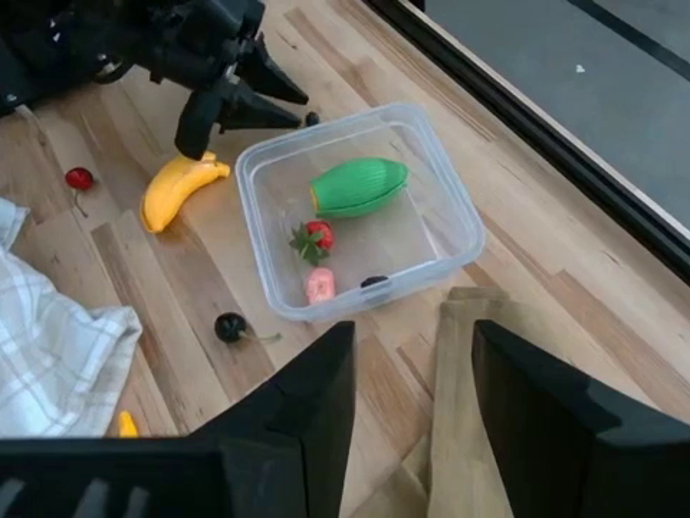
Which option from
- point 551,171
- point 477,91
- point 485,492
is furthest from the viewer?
point 477,91

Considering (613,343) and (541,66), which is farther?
(541,66)

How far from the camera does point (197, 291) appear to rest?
424 millimetres

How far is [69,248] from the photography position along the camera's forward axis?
463 mm

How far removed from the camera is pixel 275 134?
1.645 ft

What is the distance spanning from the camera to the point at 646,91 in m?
1.566

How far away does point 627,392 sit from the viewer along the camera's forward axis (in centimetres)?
33.6

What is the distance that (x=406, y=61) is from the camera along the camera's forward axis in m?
0.529

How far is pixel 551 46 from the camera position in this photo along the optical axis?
1.720 metres

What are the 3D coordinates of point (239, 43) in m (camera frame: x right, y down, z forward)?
(-0.103, -0.211, 0.464)

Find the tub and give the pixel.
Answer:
(460, 238)

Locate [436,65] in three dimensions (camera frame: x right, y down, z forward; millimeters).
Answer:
(104, -219, 522)

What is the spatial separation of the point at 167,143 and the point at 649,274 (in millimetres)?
490

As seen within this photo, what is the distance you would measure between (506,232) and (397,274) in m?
0.108

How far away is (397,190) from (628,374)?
24.0 cm

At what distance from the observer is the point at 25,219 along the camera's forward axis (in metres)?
0.487

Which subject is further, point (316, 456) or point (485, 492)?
point (485, 492)

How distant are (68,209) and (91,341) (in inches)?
7.03
